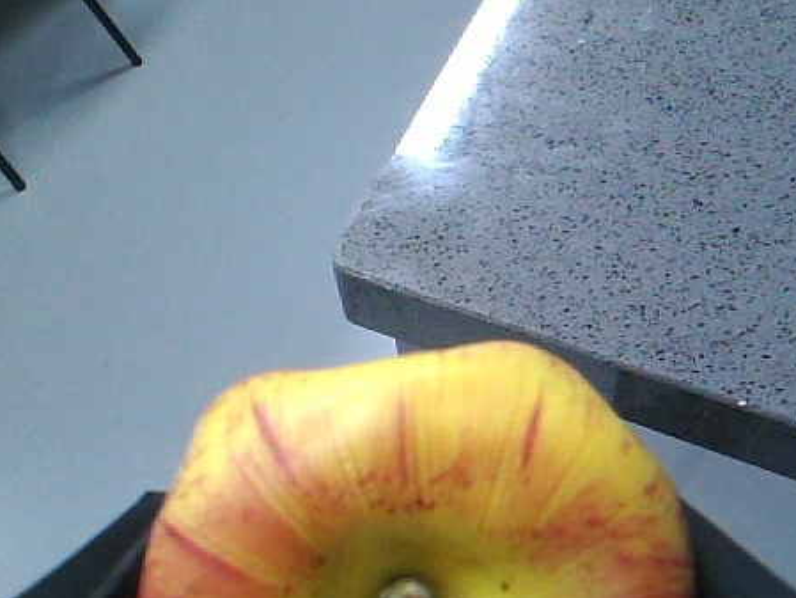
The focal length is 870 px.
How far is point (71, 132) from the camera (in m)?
1.620
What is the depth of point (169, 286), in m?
1.414
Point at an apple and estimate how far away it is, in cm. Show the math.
Pixel: (412, 472)
Edge pixels: (144, 566), (692, 566)
Size in pixels = 692 - 144 = 548 px
True size ≈ 5.7 cm
Depth = focal length × true size / size in pixels = 870 × 5.7 / 548 = 9.0 cm
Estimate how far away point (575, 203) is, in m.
0.357
